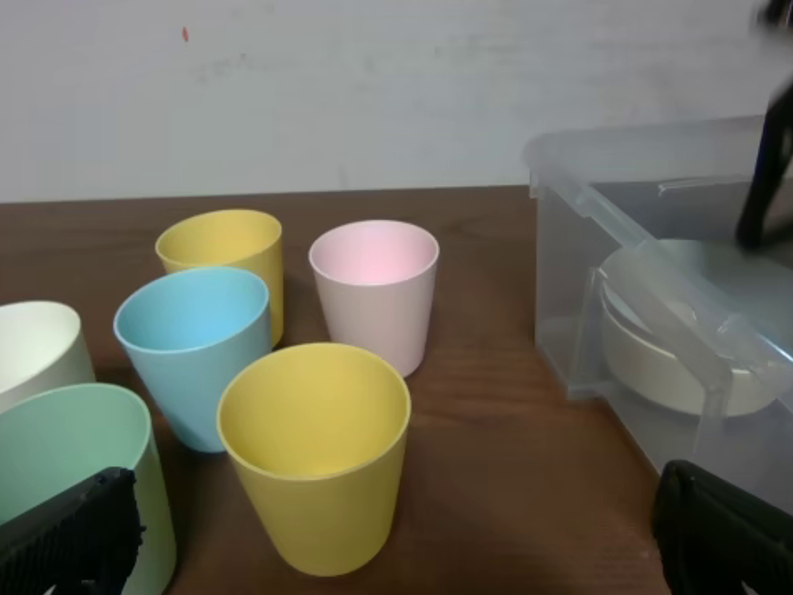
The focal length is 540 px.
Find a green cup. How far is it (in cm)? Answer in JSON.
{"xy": [75, 432], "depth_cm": 23.3}
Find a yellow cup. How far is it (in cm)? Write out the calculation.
Location: (317, 402)
Edge pixels: (285, 350), (377, 552)
Apparent size = sqrt((377 - 285)**2 + (552 - 350)**2) = 222 px
True size ~ 9.9 cm
Depth = focal length * true size / apparent size = 540 * 9.9 / 222 = 24.1 cm
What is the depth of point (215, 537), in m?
0.259
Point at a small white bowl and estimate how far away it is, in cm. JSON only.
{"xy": [772, 292], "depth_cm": 30.4}
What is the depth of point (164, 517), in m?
0.229
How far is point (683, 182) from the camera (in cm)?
34.0
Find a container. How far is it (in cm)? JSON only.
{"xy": [635, 185], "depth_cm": 33.8}
